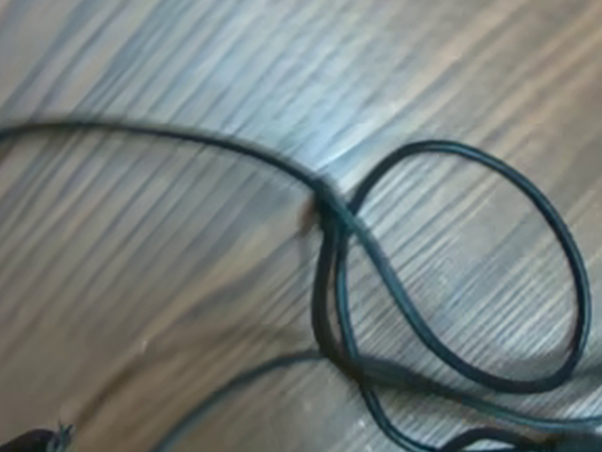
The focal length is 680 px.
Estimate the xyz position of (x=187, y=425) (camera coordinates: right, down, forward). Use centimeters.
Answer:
(-4.2, 7.5, 26.3)

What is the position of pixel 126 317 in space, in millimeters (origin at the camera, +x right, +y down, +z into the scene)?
(-63, 34, 262)

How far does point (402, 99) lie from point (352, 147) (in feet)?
0.091

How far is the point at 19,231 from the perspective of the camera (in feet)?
0.852

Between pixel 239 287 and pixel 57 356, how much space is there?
69mm

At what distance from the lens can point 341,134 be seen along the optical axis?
26.5 cm

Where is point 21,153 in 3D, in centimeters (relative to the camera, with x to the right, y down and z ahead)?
(-9.9, -2.6, 26.0)

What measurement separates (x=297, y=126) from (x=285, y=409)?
109 millimetres

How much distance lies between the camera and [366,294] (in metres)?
0.266

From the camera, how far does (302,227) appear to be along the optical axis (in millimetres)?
265

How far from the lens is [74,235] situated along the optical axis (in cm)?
26.1

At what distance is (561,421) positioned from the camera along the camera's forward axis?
0.887 ft

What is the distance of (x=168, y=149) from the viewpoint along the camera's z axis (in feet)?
0.860

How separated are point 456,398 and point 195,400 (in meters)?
0.102

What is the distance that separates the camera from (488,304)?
269 mm

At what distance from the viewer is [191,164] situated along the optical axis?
0.262 metres

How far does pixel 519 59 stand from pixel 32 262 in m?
0.202

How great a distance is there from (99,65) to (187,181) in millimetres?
52
